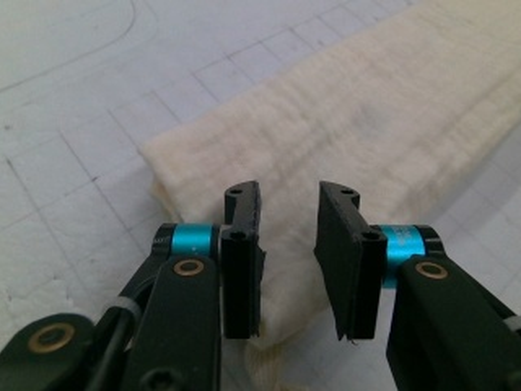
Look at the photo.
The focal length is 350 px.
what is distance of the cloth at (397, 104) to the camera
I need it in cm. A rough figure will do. The cloth at (397, 104) sits about 15 cm away.
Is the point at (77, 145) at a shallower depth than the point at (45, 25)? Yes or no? Yes.
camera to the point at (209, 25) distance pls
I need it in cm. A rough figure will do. Its depth is about 17 cm.
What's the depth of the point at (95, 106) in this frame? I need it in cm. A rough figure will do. About 14 cm from the camera.
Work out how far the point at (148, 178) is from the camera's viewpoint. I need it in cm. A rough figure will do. 12 cm, roughly.
